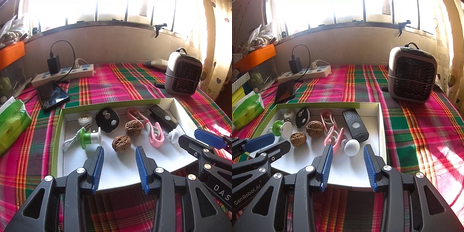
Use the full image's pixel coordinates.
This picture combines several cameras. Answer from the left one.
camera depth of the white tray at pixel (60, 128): 17 cm
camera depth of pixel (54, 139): 14 cm
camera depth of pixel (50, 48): 38 cm
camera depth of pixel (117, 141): 16 cm
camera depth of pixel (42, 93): 28 cm
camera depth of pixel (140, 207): 11 cm
